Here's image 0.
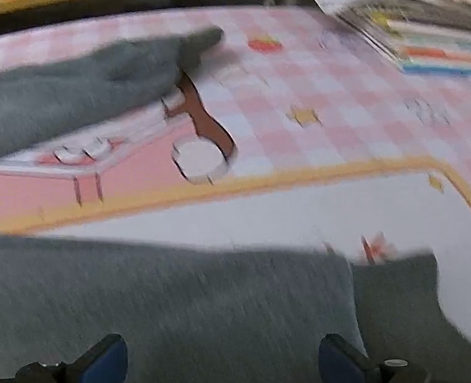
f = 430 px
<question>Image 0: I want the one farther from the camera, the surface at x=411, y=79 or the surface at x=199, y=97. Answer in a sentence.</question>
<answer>The surface at x=411, y=79 is further.</answer>
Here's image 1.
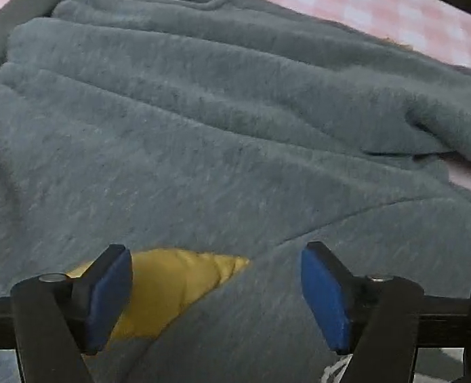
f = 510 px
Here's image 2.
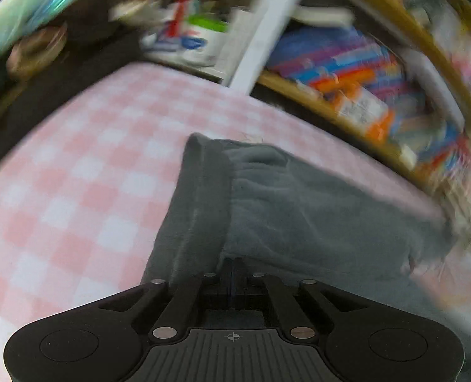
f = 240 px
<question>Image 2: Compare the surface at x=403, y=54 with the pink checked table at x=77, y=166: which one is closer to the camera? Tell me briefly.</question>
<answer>the pink checked table at x=77, y=166</answer>
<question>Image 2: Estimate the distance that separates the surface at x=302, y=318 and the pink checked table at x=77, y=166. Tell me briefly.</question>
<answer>Straight line: 197mm.</answer>
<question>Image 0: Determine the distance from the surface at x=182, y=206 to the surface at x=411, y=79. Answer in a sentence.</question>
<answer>My estimate is 285mm.</answer>
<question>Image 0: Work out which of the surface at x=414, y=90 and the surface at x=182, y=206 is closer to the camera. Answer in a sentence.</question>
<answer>The surface at x=182, y=206 is closer to the camera.</answer>
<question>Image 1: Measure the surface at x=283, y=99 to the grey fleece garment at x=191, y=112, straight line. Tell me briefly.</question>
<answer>Approximately 43mm.</answer>
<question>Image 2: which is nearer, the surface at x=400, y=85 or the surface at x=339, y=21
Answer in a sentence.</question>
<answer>It looks like the surface at x=339, y=21 is nearer.</answer>
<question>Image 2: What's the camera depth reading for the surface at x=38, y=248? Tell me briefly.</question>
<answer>About 112mm from the camera.</answer>
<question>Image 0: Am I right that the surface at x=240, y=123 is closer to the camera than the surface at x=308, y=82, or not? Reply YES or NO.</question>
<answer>YES.</answer>
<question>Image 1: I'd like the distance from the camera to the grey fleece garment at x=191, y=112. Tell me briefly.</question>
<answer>Approximately 228mm.</answer>
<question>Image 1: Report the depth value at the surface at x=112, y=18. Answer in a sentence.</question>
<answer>It's 266mm away.</answer>
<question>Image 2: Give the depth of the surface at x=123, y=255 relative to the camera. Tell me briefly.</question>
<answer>139mm from the camera.</answer>
